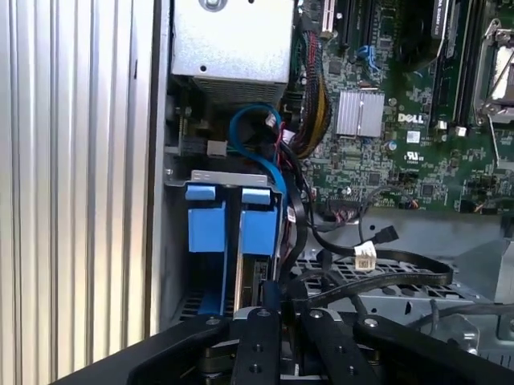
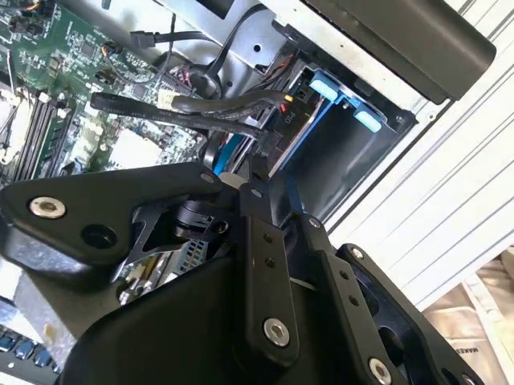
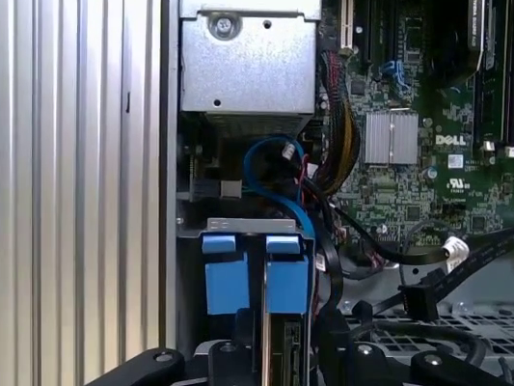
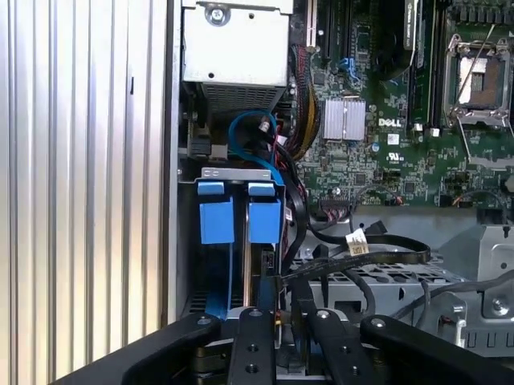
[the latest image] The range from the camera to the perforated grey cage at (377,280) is 0.284 metres.
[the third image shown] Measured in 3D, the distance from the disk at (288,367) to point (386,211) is 0.177 metres.
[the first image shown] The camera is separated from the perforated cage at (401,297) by 0.258 metres.
